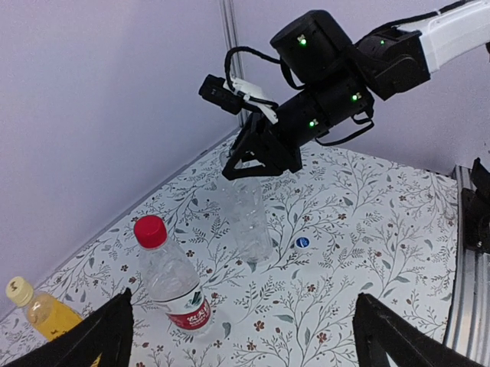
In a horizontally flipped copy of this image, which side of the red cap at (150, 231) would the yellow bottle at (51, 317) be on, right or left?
right
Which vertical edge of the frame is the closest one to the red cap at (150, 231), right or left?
left
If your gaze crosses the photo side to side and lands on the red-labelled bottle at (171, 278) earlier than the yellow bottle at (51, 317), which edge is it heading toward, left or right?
left
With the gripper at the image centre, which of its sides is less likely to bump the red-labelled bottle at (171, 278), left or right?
right
